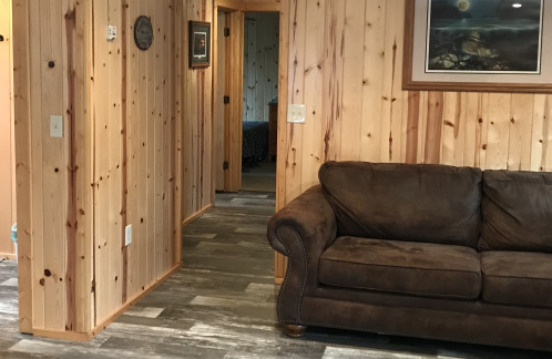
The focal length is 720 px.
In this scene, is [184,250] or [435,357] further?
[184,250]

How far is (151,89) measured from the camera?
15.1 ft

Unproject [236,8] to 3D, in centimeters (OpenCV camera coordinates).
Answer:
(-42, -181, 751)

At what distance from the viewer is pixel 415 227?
14.1 feet

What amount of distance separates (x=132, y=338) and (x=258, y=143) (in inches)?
233

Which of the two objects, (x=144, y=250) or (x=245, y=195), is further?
(x=245, y=195)

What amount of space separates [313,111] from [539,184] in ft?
4.84

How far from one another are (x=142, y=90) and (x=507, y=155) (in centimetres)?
231

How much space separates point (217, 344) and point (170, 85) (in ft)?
6.22

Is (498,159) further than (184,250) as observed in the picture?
No

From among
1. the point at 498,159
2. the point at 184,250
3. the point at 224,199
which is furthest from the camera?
the point at 224,199

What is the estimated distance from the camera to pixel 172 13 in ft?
16.0

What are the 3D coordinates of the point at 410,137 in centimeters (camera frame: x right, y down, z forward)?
(87, -27, 464)

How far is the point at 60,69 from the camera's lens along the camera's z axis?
3.75 metres

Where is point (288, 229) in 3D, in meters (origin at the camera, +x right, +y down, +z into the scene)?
(0.07, 0.27, 3.90)

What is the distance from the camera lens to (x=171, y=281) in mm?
4942

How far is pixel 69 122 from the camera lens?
12.4ft

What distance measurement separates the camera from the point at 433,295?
3810mm

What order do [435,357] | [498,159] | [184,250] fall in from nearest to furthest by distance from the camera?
[435,357] → [498,159] → [184,250]

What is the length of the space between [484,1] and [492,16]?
0.33 ft

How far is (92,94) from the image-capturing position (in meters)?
3.77

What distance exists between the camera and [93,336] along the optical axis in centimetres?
396

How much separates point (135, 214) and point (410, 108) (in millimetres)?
1872
